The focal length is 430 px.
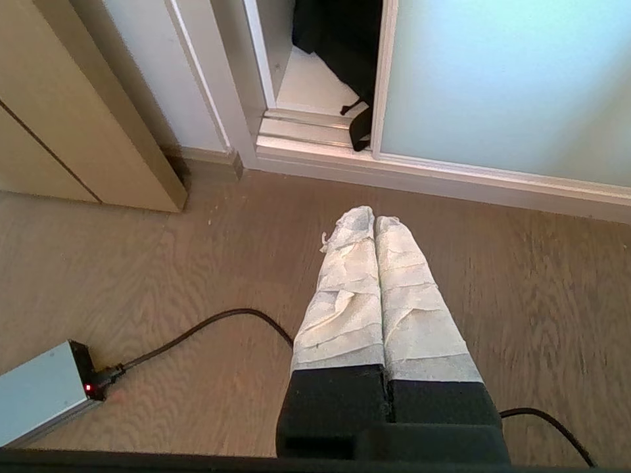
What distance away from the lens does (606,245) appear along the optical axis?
76.8 centimetres

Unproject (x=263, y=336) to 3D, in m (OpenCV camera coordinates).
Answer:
(-0.088, 0.170, 0.730)

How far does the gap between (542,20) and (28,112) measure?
26.06 inches

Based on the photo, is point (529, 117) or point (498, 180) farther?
point (498, 180)

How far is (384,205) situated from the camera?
32.58 inches

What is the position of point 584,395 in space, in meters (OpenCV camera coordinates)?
(0.434, 0.256, 0.662)

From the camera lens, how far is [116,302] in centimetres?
77.1

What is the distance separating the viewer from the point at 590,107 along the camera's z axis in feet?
1.905

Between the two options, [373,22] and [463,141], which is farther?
[373,22]

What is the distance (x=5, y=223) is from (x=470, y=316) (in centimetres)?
90.3

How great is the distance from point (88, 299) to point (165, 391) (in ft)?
0.747

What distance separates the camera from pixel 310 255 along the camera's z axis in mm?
790

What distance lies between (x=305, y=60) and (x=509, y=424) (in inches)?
30.54

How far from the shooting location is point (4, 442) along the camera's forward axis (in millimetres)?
634

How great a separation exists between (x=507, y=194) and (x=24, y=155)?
0.835 metres

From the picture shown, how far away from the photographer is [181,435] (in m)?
0.672

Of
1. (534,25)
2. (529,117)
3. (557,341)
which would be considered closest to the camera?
(534,25)

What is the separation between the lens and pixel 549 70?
53.9 cm

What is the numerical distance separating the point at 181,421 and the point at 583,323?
692 mm

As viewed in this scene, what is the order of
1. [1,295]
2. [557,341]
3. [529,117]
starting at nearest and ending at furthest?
[529,117]
[557,341]
[1,295]

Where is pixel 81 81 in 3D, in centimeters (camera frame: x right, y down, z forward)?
(-27.3, -18.1, 50.6)

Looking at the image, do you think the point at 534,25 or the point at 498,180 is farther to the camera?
the point at 498,180

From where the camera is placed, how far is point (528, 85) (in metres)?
0.568
